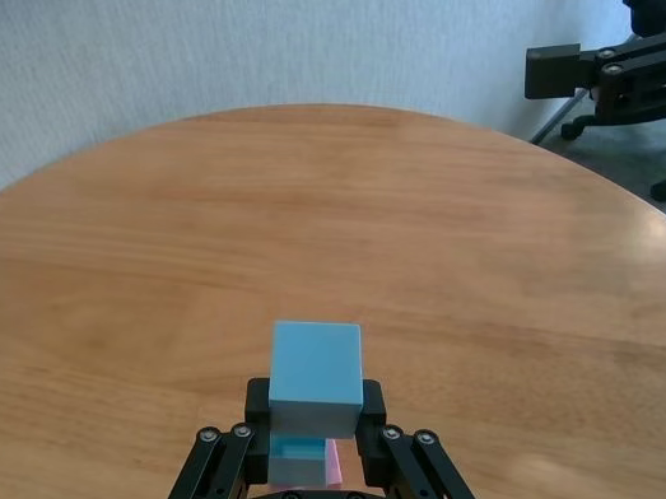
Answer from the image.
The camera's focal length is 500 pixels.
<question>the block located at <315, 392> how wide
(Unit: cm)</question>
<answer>2.9 cm wide.</answer>
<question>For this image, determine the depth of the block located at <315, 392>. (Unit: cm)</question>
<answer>Maybe 15.8 cm.</answer>
